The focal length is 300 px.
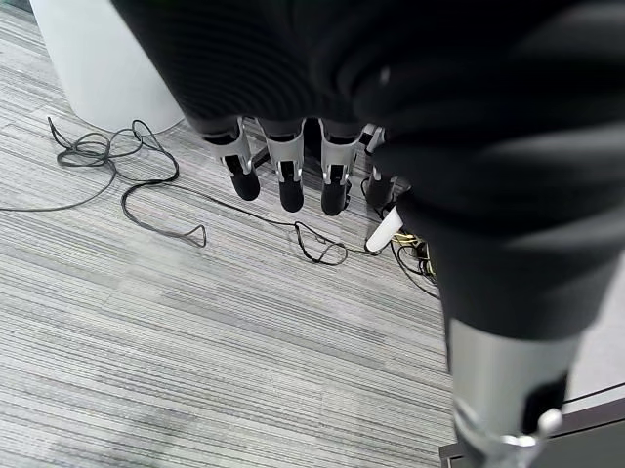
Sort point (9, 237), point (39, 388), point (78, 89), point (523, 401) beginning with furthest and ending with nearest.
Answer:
1. point (78, 89)
2. point (9, 237)
3. point (39, 388)
4. point (523, 401)

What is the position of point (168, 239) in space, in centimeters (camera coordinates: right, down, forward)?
(-32.9, -3.1, 66.2)

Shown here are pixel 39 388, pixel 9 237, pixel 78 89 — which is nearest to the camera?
pixel 39 388

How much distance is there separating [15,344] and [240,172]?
0.535 meters

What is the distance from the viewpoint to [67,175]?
666 millimetres

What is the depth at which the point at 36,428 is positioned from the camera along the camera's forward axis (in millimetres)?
399

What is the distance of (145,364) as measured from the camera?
49.6cm

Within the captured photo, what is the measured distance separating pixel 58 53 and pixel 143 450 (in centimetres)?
81.5

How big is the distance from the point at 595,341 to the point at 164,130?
3.939 feet

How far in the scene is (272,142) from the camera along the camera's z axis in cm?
13.4

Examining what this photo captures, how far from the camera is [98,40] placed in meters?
0.633

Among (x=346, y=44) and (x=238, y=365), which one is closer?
(x=346, y=44)

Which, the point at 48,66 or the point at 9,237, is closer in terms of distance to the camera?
the point at 9,237

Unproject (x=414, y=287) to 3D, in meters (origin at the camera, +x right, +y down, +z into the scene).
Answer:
(0.274, 0.098, 0.879)

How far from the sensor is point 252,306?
0.635 metres

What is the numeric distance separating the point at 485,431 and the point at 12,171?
89.5cm

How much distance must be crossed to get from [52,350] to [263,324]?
1.083ft

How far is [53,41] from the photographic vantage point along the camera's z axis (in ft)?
2.064

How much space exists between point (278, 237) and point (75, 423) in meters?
0.524

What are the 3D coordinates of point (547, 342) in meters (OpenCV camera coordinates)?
(0.045, 0.018, 0.061)

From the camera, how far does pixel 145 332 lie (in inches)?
20.61

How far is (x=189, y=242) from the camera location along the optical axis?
26.75 inches
